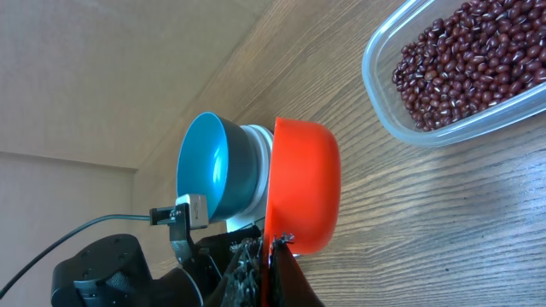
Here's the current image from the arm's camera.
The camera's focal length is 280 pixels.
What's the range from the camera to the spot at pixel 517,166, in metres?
0.210 m
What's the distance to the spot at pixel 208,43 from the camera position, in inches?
22.6 in
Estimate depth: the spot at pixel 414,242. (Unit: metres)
0.260 m
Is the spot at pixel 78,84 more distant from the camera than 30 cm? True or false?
true
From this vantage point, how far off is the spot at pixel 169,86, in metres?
0.668 m
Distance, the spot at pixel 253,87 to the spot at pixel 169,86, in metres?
0.269 m
